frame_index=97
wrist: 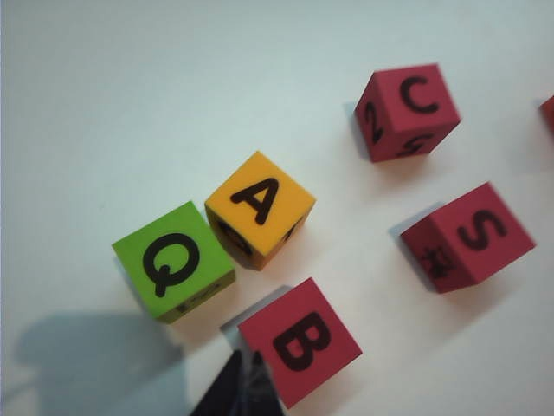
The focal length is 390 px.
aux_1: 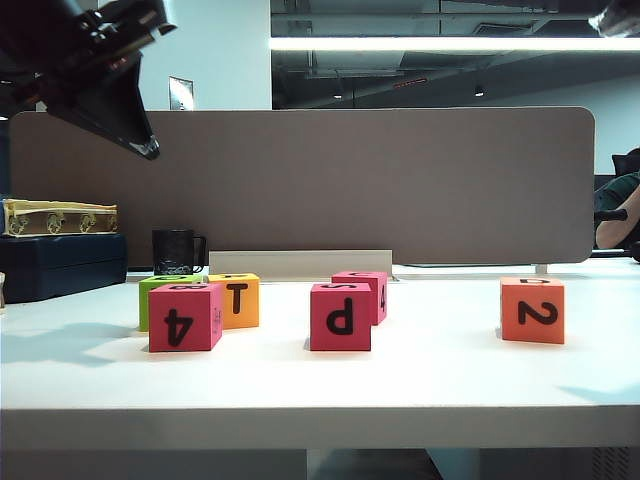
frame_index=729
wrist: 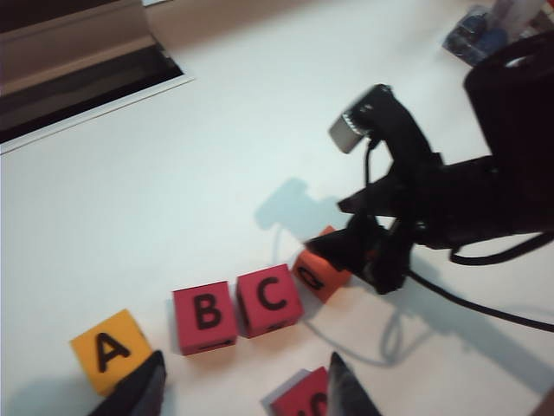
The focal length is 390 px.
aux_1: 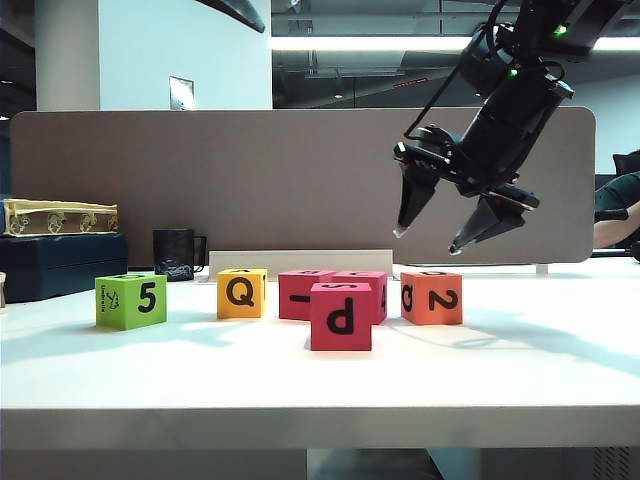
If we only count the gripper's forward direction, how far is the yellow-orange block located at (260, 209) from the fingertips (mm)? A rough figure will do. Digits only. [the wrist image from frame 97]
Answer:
144
